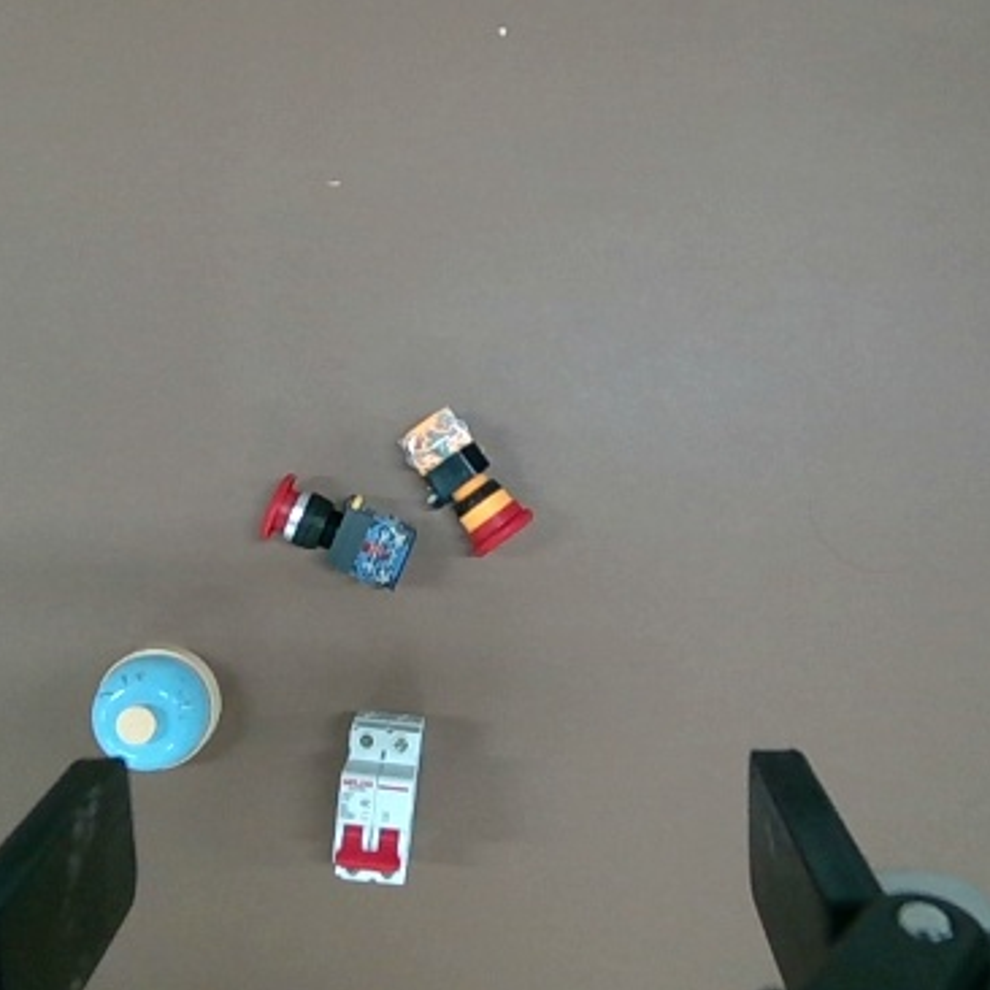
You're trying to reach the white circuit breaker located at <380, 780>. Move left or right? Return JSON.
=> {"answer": "left"}
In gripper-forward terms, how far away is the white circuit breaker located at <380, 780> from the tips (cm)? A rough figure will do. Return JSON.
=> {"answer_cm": 33}
